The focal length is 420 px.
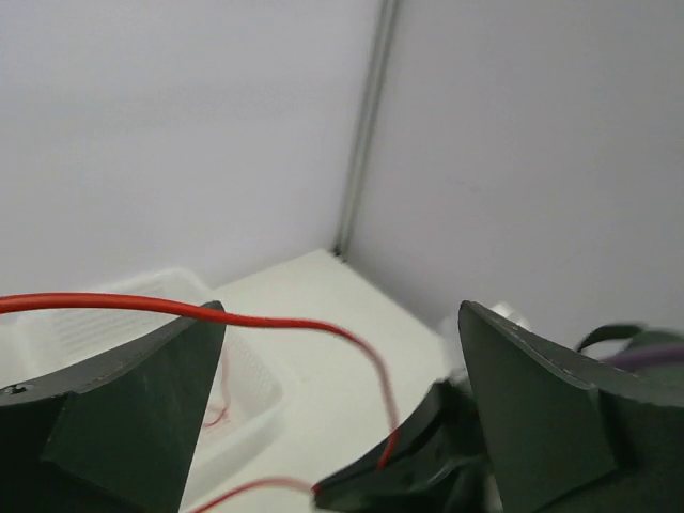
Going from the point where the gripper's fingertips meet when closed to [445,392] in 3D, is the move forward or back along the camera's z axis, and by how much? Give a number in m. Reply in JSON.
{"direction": "forward", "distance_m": 0.094}

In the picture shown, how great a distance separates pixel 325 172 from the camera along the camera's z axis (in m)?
0.913

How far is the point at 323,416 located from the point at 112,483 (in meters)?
0.619

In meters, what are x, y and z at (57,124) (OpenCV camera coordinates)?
(-0.358, -0.173, 0.517)

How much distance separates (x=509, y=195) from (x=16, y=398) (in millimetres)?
762

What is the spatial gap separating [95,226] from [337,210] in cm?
53.6

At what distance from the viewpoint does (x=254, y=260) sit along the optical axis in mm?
901

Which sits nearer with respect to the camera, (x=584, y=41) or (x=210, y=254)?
(x=584, y=41)

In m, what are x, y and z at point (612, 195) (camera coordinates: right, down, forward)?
(0.398, -0.101, 0.615)

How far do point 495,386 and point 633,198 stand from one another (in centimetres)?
62.4

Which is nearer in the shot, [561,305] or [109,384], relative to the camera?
[109,384]

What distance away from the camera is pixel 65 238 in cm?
59.5

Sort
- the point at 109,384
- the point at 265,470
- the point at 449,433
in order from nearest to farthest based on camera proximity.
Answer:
the point at 109,384
the point at 449,433
the point at 265,470

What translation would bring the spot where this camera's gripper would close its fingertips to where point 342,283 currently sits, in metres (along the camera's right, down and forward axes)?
(-0.002, 0.029, 0.797)

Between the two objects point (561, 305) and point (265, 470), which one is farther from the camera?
point (561, 305)

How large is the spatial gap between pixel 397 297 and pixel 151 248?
1.817ft

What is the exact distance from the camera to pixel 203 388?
0.426 ft

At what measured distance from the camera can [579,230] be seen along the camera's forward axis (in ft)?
2.180

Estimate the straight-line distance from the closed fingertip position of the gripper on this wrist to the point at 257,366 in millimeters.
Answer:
508

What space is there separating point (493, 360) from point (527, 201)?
0.667m

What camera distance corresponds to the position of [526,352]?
95mm

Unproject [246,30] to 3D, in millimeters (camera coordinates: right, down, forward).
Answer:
(-147, -349, 625)

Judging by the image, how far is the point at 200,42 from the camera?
587mm

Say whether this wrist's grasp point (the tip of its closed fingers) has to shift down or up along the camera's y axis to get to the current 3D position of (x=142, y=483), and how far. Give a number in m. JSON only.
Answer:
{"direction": "down", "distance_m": 0.032}

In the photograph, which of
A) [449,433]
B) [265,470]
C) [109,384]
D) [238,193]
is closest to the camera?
[109,384]

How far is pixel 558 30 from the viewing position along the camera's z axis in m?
0.603

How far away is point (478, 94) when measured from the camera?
71.7cm
